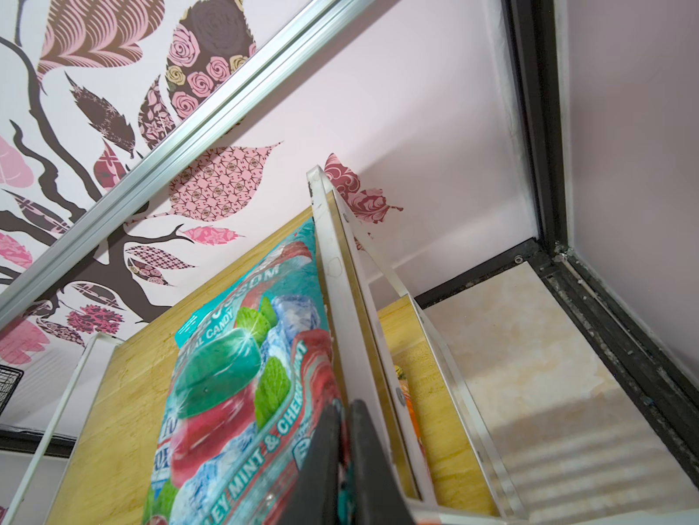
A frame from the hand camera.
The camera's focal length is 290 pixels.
the depth at the surface at <474, 306> in millimeters?
approx. 481 millimetres

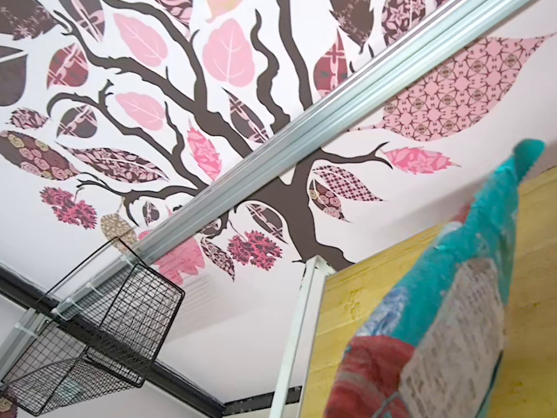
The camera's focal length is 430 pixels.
the depth at the surface at <310, 88> in millimeters?
approx. 443 millimetres

